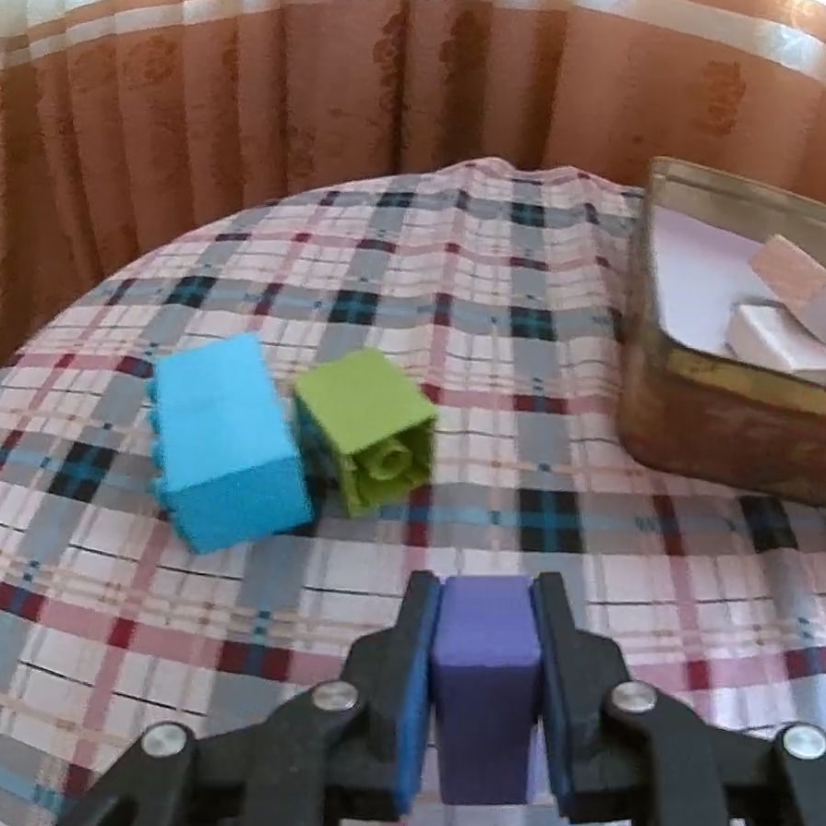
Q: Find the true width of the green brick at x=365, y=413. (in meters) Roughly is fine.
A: Approx. 0.03 m
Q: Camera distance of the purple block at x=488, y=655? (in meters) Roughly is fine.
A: Approx. 0.09 m
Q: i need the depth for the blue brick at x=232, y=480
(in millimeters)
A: Approx. 141 mm
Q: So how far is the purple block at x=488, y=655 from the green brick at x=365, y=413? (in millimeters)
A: Approx. 91 mm
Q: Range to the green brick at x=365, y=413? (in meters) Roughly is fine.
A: Approx. 0.16 m
